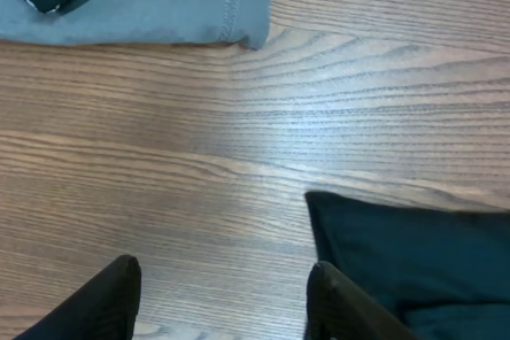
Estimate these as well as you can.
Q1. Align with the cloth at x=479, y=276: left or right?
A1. right

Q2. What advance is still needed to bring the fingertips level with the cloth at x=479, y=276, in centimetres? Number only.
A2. 16.9

